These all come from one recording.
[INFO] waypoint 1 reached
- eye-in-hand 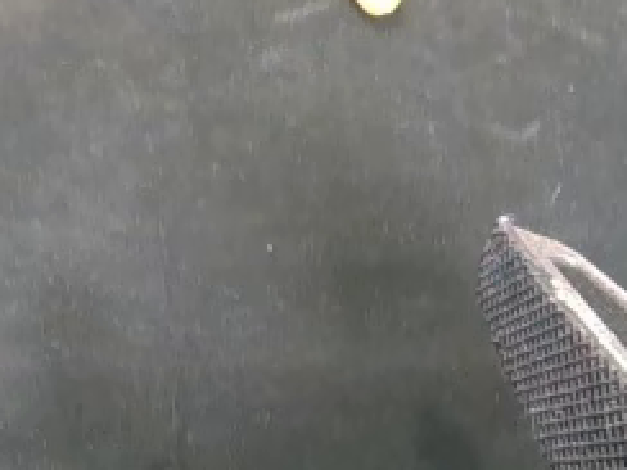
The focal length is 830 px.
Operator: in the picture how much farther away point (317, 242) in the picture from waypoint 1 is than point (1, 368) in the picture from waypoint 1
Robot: The gap is 4.0 cm.
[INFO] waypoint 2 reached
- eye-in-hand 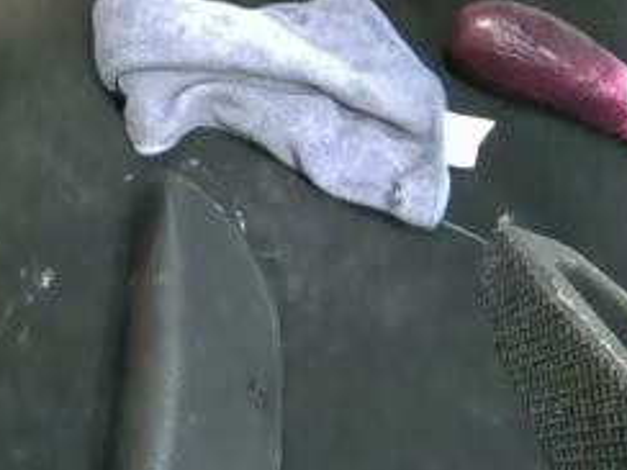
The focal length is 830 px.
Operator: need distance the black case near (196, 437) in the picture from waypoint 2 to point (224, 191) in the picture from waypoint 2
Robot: Just about 14.1 cm.
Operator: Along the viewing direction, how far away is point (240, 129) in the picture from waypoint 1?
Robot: Its depth is about 29.5 cm.
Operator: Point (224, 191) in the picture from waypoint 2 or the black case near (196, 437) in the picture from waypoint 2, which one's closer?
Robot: The black case near (196, 437) in the picture from waypoint 2 is the nearer one.
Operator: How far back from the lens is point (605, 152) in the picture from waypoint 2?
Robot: It's about 54.4 cm away.
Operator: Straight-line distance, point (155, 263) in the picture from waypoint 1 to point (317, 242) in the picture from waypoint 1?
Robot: Somewhere around 5.4 cm.
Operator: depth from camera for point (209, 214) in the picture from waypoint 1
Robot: Depth: 28.0 cm.
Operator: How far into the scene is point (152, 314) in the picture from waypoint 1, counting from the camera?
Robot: Point (152, 314) in the picture from waypoint 1 sits about 26.2 cm away.
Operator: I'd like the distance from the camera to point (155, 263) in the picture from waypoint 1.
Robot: Roughly 26.9 cm from the viewpoint.
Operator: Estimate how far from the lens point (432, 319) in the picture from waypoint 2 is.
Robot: Depth: 41.6 cm.
